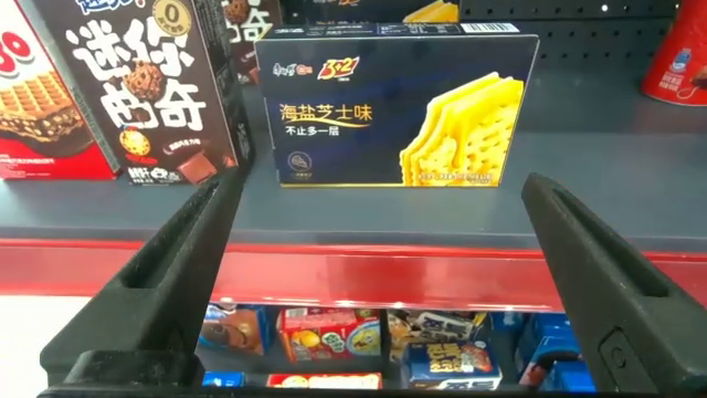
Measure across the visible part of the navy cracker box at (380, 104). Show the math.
Actual size ≈ 16.2 cm
Endpoints: (265, 104), (520, 106)
Size in pixels = sqrt((520 - 265)^2 + (106 - 104)^2) = 255 px
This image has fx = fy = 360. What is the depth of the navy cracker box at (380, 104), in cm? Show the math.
Distance = focal length * actual size / size in pixels = 360 * 16.2 / 255 = 22.9 cm
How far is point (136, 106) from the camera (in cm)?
23.7
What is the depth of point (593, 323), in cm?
8.8
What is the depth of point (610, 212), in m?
0.243
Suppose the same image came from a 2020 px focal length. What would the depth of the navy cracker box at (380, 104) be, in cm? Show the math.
Distance = focal length * actual size / size in pixels = 2020 * 16.2 / 255 = 128.3 cm
